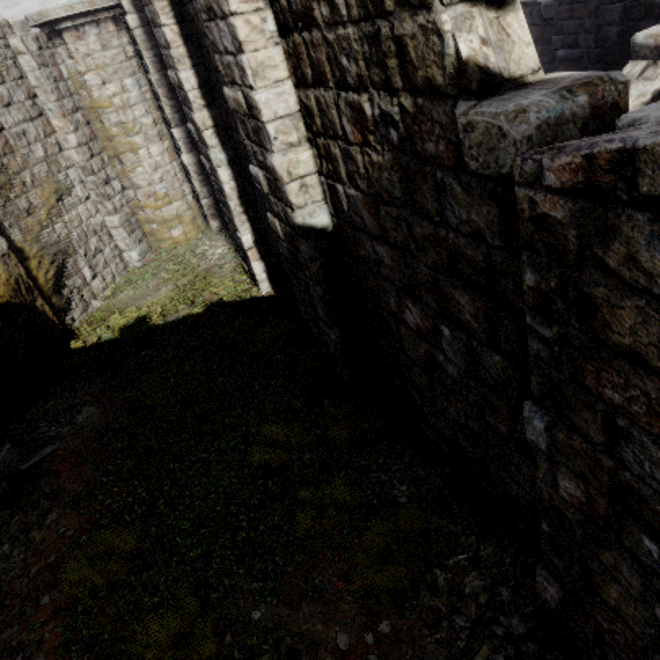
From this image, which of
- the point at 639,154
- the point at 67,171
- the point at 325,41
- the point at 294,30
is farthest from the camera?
the point at 67,171

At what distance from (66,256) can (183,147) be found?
4.06m

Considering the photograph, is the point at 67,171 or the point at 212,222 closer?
the point at 67,171

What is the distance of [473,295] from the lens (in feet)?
12.7

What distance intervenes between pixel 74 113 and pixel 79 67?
1.06 m

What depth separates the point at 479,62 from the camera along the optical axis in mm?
2881

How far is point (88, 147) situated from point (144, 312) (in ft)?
15.4

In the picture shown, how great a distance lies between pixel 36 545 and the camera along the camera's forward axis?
7.27 metres

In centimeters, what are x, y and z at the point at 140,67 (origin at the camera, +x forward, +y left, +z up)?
(1325, 478, 673)

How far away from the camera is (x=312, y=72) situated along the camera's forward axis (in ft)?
15.6

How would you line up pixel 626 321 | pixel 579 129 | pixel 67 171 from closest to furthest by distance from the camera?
pixel 626 321 < pixel 579 129 < pixel 67 171

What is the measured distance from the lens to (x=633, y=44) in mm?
7990

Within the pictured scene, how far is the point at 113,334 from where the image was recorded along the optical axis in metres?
11.7

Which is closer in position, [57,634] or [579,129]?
[579,129]

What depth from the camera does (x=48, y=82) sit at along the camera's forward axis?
1213cm

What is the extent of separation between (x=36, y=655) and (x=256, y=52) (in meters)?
6.71

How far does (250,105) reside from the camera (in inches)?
221

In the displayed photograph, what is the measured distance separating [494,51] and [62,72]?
13101 millimetres

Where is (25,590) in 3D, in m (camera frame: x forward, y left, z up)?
(6.70, 3.68, -3.15)

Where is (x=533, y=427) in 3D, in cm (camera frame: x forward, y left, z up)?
(306, -121, -57)

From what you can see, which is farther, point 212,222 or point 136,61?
point 212,222

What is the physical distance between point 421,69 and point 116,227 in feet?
41.2

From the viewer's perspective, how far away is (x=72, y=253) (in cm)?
1271
